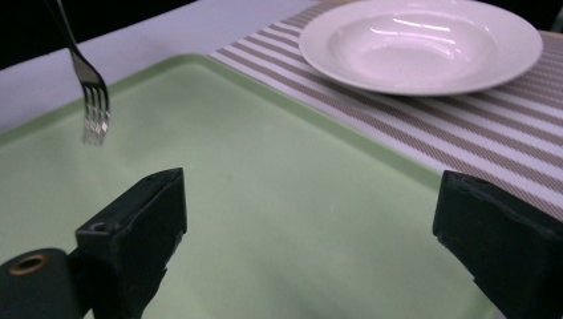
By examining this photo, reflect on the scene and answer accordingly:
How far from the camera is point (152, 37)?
0.445 metres

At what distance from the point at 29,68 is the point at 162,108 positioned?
281 mm

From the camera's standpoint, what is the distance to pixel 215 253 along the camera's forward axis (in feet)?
0.575

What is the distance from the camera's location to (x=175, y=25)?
0.469 metres

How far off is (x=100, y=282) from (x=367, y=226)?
0.148m

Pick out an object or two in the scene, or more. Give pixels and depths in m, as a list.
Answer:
- tray (279, 200): 0.197 m

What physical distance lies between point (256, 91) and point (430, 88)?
0.154 meters

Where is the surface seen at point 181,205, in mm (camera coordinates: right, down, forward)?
(-28, 13, 81)

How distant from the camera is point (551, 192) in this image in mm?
179

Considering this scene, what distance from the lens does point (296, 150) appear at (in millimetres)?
227

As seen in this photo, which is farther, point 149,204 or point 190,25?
point 190,25

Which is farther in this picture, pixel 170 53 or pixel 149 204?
pixel 170 53

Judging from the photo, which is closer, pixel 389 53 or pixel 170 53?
pixel 389 53

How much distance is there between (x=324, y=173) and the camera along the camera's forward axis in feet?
0.680

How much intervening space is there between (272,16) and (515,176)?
38.1 centimetres

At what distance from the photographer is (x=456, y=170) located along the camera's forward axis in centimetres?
19.9

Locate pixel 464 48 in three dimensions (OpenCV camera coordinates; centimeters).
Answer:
(18.3, -11.1, 28.6)

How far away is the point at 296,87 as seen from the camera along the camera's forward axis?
0.970 feet
